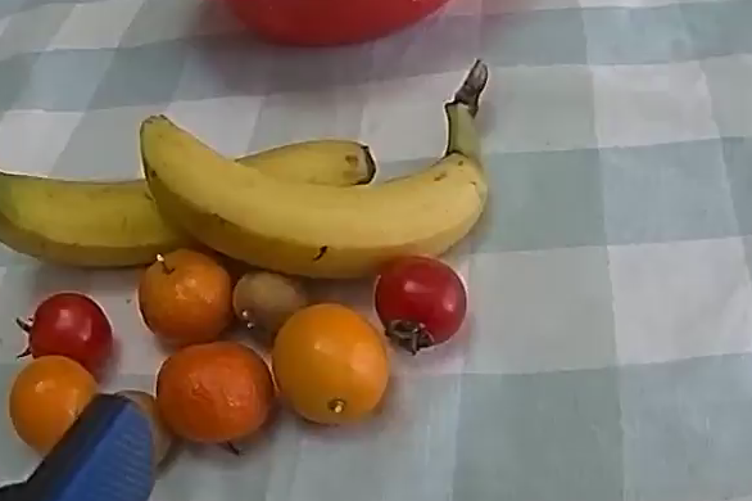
How far apart are the orange seen at (x=331, y=362) and the curved banana seen at (x=239, y=211) in real space, point to point?
Answer: approx. 2.5 in
How wide does the hand have to open to take the tomato seen at (x=416, y=298)?
Answer: approx. 1.2 in
Give your best guess for how wide the orange seen at (x=331, y=362) is.
Answer: approx. 1.5 in
So how far away from us is the curved banana seen at (x=239, y=211) in this picture?
Answer: approx. 10.4 in
